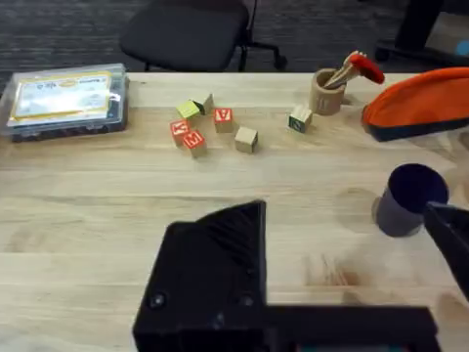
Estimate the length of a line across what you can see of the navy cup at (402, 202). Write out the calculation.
True size: about 11.3 cm
Edge pixels: (378, 227), (435, 171)
Size in pixels = sqrt((435 - 378)^2 + (227 - 171)^2) = 80 px
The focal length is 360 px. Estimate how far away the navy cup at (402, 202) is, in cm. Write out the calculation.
Depth = focal length * true size / size in pixels = 360 * 11.3 / 80 = 50.9 cm
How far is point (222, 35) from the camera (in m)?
1.377
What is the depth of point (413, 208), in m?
0.518
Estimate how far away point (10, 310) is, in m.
0.479
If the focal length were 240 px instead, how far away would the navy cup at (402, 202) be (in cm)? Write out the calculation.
Depth = focal length * true size / size in pixels = 240 * 11.3 / 80 = 33.9 cm
